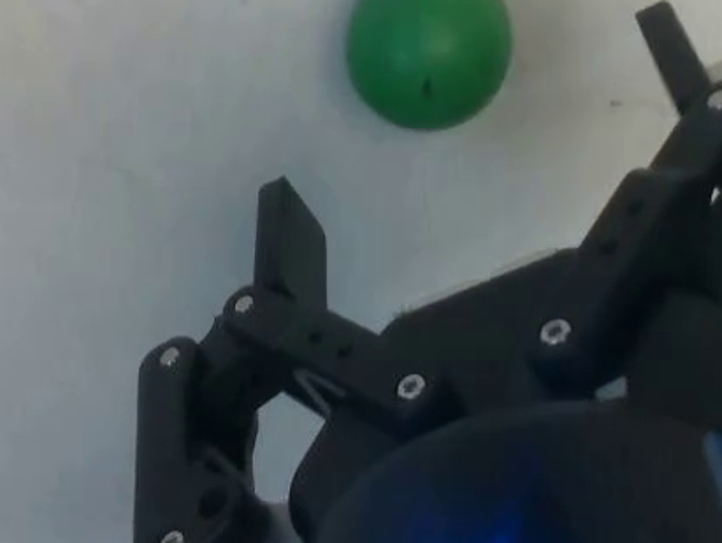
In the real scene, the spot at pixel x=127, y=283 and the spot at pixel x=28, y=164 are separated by 56 mm, point to point.
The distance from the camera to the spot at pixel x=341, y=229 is 347 mm.
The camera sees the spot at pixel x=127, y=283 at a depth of 363 mm.
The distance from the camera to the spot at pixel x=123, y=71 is 307 mm.
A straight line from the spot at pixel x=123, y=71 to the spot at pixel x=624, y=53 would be 143 mm long.
